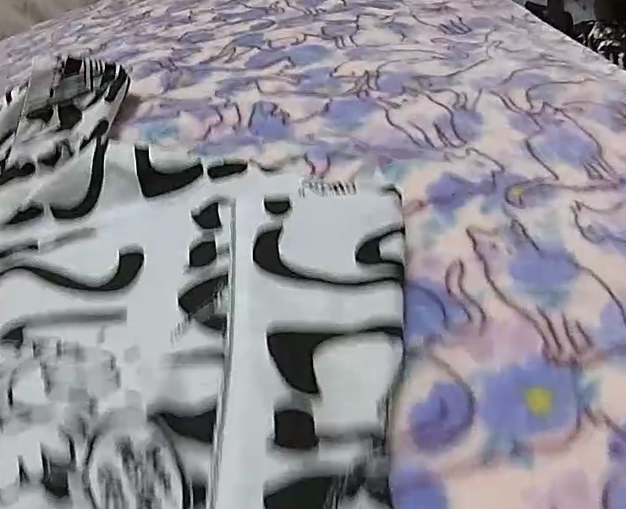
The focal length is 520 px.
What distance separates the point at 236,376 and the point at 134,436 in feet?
0.163

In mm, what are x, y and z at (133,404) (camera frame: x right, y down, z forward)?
(-78, 64, 208)

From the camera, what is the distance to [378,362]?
215 millimetres

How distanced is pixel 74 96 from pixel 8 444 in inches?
13.63

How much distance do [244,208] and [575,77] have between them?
35.2 cm

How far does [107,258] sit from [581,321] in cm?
26.4

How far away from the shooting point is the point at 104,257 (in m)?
0.294

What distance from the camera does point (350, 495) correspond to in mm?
171

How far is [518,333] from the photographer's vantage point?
0.231m

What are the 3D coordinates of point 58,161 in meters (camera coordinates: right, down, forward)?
(-0.177, -0.076, 0.341)

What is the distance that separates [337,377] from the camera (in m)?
0.209

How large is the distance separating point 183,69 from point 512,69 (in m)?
0.333

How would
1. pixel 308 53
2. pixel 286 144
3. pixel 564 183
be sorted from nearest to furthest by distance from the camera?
pixel 564 183, pixel 286 144, pixel 308 53

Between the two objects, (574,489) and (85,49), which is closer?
(574,489)

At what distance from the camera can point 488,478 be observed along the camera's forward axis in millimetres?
179

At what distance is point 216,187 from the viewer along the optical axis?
33.8 centimetres

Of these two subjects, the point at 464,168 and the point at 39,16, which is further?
the point at 39,16

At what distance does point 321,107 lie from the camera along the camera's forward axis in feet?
1.397

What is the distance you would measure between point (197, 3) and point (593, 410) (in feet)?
2.534

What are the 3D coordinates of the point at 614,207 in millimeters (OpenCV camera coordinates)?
(198, -43, 300)

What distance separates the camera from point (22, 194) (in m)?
0.339

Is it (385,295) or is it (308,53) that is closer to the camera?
(385,295)

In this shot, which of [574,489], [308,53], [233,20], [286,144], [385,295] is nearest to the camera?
[574,489]
